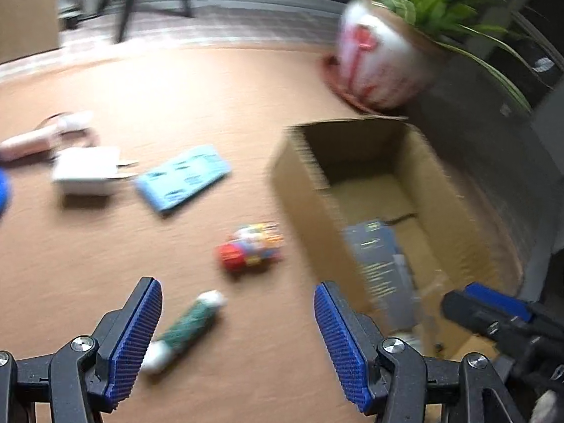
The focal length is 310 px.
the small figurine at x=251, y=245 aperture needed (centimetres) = 3.2
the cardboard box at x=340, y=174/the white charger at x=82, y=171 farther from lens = cardboard box
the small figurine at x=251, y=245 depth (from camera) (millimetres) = 229
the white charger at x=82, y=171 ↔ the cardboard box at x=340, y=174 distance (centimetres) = 24.6
